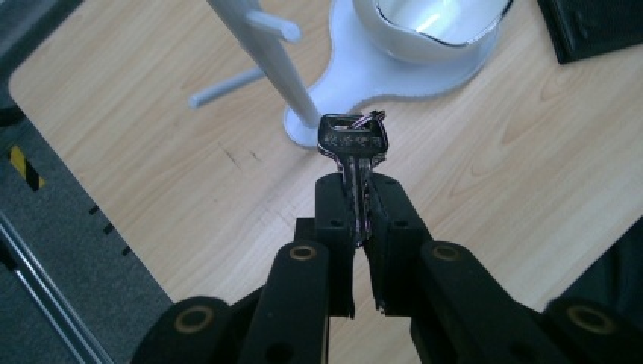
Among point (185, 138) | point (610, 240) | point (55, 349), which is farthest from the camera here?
point (55, 349)

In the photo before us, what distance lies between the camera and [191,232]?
1.144ft

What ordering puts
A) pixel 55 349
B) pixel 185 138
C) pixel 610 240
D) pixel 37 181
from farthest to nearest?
1. pixel 37 181
2. pixel 55 349
3. pixel 185 138
4. pixel 610 240

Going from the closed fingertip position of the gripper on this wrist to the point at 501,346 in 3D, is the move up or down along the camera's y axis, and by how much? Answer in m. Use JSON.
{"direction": "down", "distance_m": 0.017}

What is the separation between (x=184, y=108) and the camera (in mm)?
366

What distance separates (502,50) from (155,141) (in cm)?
37.8

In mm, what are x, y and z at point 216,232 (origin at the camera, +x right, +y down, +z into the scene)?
(-111, 53, 345)

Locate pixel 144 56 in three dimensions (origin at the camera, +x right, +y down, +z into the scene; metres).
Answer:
(-0.206, -0.146, 0.380)

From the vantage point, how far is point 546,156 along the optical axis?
1.008 ft

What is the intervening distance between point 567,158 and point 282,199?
0.901 feet

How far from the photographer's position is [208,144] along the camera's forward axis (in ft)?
1.17

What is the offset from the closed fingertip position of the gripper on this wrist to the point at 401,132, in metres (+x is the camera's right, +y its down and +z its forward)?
(0.070, -0.057, 0.216)

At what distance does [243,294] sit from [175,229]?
0.10 m

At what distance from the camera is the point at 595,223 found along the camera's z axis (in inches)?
11.61

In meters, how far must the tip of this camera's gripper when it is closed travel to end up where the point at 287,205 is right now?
0.23

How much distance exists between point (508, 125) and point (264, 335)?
334 millimetres

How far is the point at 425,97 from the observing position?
32.9 cm

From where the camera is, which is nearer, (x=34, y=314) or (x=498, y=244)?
(x=498, y=244)

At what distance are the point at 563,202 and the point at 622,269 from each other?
0.08 m

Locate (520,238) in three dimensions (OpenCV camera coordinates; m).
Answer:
(0.184, 0.052, 0.302)

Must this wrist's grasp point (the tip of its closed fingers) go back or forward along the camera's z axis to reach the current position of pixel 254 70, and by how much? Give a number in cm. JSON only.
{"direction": "forward", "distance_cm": 8.8}

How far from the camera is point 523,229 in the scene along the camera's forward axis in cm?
30.2

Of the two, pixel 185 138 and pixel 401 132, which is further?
pixel 185 138

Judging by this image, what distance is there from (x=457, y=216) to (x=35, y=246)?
1.35 meters

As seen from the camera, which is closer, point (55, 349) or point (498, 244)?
point (498, 244)

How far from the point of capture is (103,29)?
0.39 metres

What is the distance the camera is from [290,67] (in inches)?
8.10
